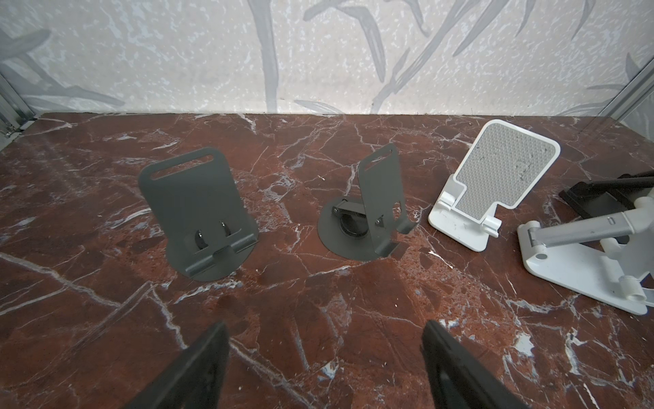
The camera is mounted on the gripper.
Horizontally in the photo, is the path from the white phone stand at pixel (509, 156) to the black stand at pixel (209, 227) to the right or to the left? left
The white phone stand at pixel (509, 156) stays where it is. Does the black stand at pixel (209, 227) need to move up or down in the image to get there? up
